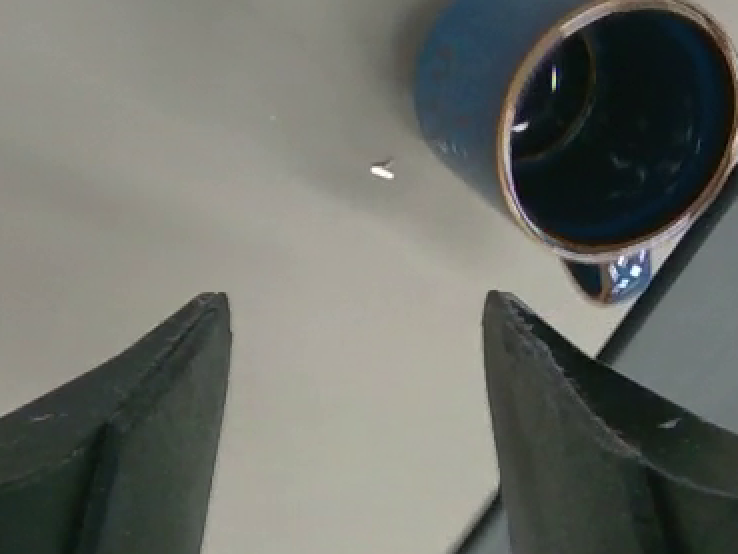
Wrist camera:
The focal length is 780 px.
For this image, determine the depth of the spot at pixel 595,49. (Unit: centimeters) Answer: 23 centimeters
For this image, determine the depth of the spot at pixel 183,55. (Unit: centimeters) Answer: 22 centimeters
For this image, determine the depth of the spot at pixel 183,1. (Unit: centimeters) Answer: 21 centimeters
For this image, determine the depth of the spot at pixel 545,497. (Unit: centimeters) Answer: 10 centimeters
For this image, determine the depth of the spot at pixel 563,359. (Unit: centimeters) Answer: 11 centimeters
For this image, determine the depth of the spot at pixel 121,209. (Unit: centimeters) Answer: 23 centimeters
